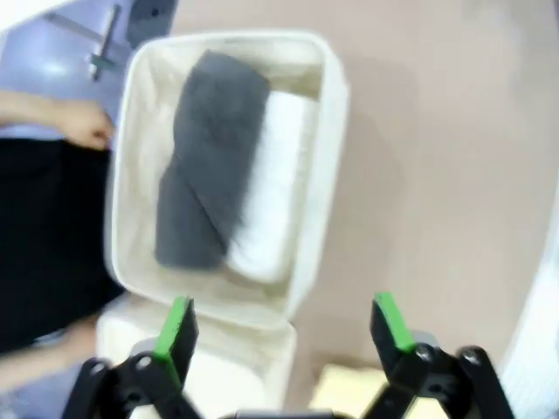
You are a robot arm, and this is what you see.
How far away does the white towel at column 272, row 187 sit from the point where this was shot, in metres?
0.311m.
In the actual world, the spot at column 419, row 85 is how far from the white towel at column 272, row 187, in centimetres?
22.3cm.
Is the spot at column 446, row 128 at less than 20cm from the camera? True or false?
False.
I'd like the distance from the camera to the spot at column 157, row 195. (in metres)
0.380m.
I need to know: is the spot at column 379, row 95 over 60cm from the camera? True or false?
False.
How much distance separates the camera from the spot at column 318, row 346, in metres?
0.396m.
